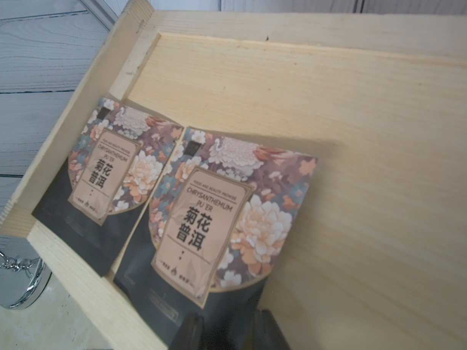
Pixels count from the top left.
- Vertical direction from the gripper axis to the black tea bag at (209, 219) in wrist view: up
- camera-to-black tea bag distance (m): 0.111
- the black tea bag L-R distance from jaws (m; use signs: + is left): 0.010
